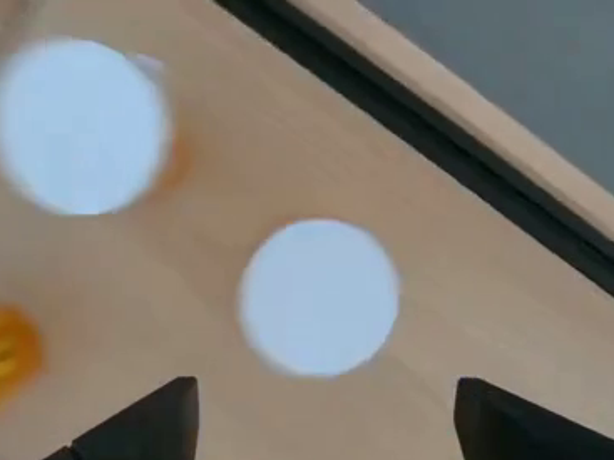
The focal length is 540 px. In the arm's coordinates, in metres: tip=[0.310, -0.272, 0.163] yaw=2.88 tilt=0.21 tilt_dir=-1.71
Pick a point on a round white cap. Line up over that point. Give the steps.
Round white cap: at (317, 301)
Where the gripper would land: (323, 339)
Offset right in the image ~ -0.002 m
Offset up in the image ~ 0.011 m
Image right, in the arm's axes = (cos(yaw), sin(yaw)) = (cos(2.88), sin(2.88)) = (-0.966, 0.259)
Image up, in the arm's axes = (-sin(yaw), cos(yaw)) = (-0.259, -0.966)
Move = offset right * image right + offset up * image up = -0.002 * (-0.966, 0.259) + 0.011 * (-0.259, -0.966) = (-0.001, -0.011) m
New position = tip + move = (0.310, -0.272) + (-0.001, -0.011) = (0.309, -0.283) m
Distance to move = sqrt((-0.001)**2 + (-0.011)**2) = 0.011 m
Lined up to begin with (within 0.02 m)? 0.011 < 0.02, so yes
